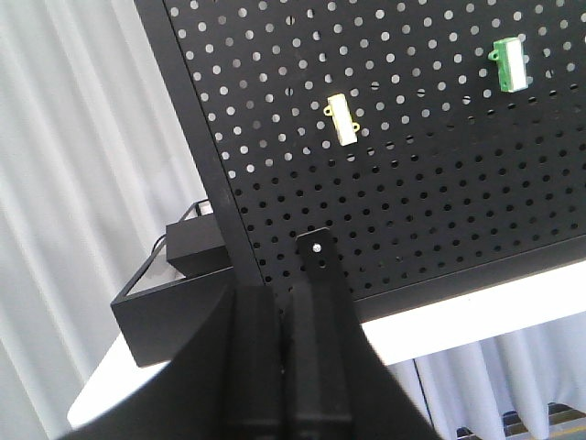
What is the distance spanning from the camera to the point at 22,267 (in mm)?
1163

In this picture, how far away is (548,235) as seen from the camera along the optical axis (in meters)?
0.378

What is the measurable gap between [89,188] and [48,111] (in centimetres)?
20.2

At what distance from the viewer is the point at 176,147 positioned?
1196 mm

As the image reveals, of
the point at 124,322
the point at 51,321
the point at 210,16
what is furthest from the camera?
the point at 51,321

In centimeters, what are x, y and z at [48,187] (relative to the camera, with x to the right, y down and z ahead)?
(-57.3, -3.3, 111.5)

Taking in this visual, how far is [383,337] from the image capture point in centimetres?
38.2

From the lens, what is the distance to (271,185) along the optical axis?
36.8 cm

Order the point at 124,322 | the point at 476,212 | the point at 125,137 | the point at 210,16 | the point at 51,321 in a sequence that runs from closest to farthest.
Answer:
the point at 210,16 → the point at 476,212 → the point at 124,322 → the point at 125,137 → the point at 51,321

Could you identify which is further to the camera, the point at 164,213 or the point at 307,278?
the point at 164,213

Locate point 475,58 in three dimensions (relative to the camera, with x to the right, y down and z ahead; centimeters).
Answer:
(14.4, -10.7, 34.3)

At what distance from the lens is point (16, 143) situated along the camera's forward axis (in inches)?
43.33

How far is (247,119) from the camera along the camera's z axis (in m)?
0.355

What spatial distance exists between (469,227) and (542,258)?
0.069 meters

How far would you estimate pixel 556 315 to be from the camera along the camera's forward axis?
360 mm

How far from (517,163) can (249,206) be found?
21.7 centimetres

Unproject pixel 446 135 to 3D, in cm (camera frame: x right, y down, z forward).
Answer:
(12.8, -5.1, 35.7)

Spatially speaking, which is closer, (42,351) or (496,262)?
(496,262)

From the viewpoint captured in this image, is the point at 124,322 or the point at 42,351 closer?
the point at 124,322

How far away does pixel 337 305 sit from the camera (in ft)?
0.329

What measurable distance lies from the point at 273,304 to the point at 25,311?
130.2cm

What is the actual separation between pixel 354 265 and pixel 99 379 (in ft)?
0.904

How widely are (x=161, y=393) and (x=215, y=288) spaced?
36.2 centimetres
